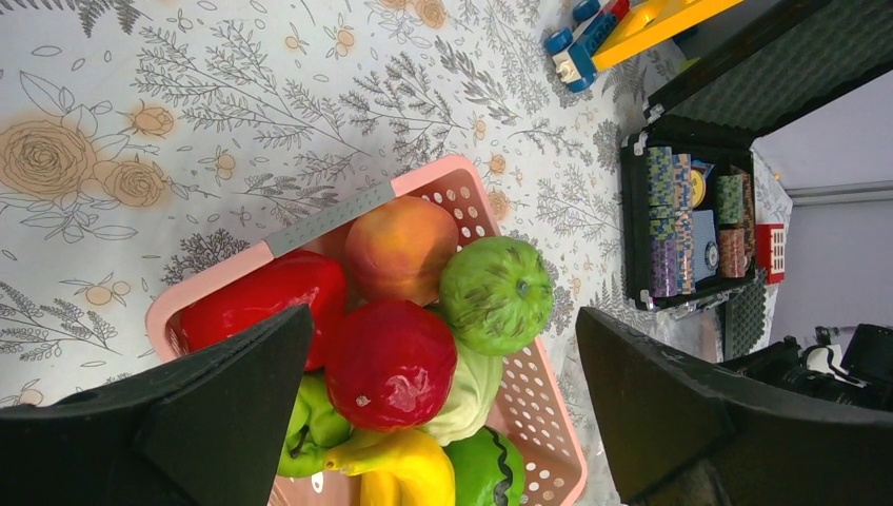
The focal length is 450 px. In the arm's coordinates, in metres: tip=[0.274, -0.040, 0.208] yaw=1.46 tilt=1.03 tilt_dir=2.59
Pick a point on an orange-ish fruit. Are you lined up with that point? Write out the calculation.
Orange-ish fruit: at (401, 242)
Where the gripper would land if it went straight down: (309, 293)
Error right in the picture ~ 0.055 m
Error up in the picture ~ 0.030 m
Picture right, in the arm's axes = (cos(yaw), sin(yaw)) = (cos(1.46), sin(1.46)) = (0.111, 0.994)
Picture up, in the arm's axes = (-sin(yaw), cos(yaw)) = (-0.994, 0.111)
Move = error right * picture right + error up * picture up = 0.055 * (0.111, 0.994) + 0.030 * (-0.994, 0.111) = (-0.024, 0.058) m
Target = tip + move = (0.274, -0.040) + (-0.024, 0.058) = (0.250, 0.018) m
Length of the move = sqrt((-0.024)**2 + 0.058**2) = 0.063 m
Lined up (within 0.02 m)? 0.063 >= 0.02, so no
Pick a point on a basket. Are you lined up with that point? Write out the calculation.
Basket: at (529, 415)
Where the gripper would land if it went straight down: (309, 293)
Error right in the picture ~ 0.206 m
Error up in the picture ~ -0.115 m
Picture right, in the arm's axes = (cos(yaw), sin(yaw)) = (cos(1.46), sin(1.46)) = (0.111, 0.994)
Picture up, in the arm's axes = (-sin(yaw), cos(yaw)) = (-0.994, 0.111)
Move = error right * picture right + error up * picture up = 0.206 * (0.111, 0.994) + (-0.115) * (-0.994, 0.111) = (0.137, 0.192) m
Target = tip + move = (0.274, -0.040) + (0.137, 0.192) = (0.411, 0.152) m
Length of the move = sqrt(0.137**2 + 0.192**2) = 0.236 m
Lined up (within 0.02 m)? 0.236 >= 0.02, so no
